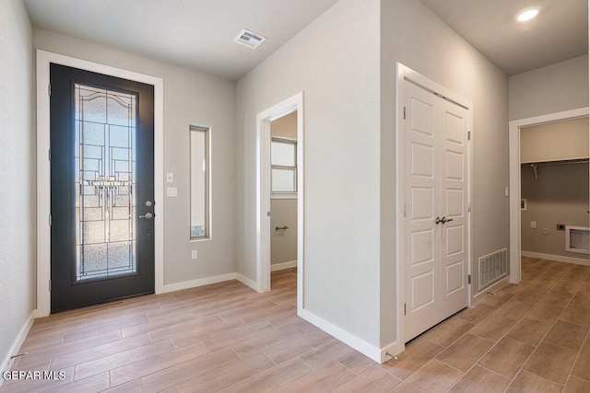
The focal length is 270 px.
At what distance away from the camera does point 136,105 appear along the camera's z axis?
320 centimetres

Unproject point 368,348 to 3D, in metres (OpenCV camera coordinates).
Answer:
(0.54, 1.12, 1.99)

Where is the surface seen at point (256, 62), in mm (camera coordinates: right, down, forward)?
(-477, -1677, 3369)

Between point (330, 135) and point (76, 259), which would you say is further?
point (76, 259)

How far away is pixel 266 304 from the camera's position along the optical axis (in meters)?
3.00

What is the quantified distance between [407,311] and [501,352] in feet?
2.35

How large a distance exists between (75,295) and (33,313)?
0.32m

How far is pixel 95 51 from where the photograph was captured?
2.94m

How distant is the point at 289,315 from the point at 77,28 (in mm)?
3522

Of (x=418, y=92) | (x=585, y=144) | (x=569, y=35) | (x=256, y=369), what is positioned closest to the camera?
(x=256, y=369)

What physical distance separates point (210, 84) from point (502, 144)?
13.1 feet

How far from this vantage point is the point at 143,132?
10.5 ft

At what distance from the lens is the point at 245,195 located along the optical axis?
3711 mm

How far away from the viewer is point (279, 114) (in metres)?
3.13

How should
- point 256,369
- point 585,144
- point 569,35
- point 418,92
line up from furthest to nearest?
1. point 585,144
2. point 569,35
3. point 418,92
4. point 256,369

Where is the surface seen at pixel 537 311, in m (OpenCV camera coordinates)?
(2.47, 1.17, 2.75)

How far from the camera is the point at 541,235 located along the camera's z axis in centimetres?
509

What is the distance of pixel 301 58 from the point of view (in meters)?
2.70

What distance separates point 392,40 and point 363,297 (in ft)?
6.39

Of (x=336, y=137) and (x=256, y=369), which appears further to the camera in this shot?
(x=336, y=137)

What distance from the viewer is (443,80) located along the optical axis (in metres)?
2.58

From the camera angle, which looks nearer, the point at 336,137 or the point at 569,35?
the point at 336,137

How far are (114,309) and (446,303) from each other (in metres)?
3.35
